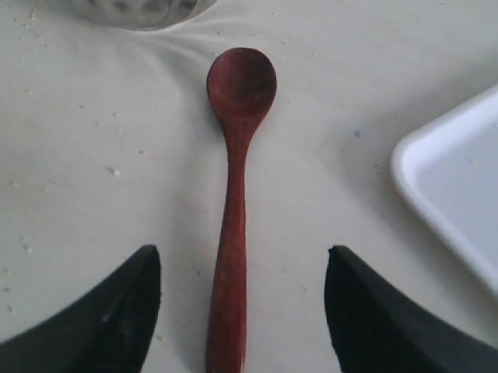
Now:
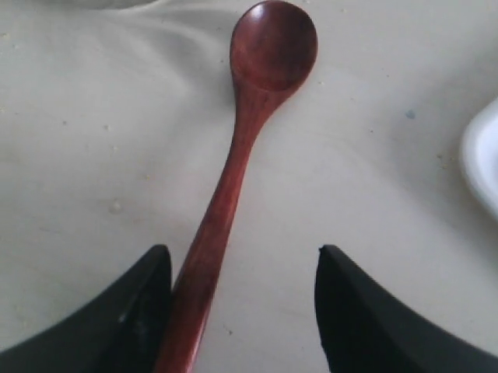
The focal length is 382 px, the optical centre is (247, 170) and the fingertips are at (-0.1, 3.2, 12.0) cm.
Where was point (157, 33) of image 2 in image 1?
[164, 52]
